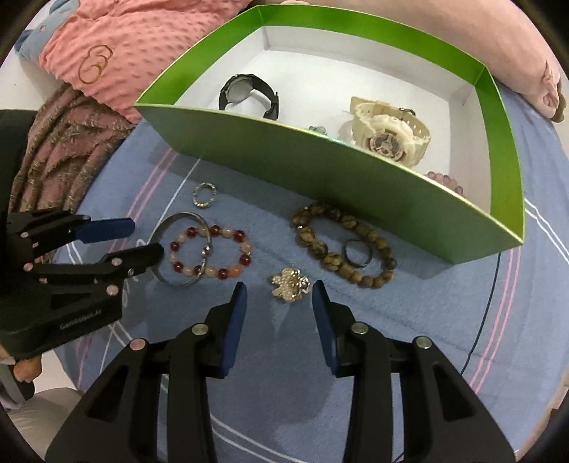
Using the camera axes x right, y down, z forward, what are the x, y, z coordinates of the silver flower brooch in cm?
(0.6, 3.3, 13.7)
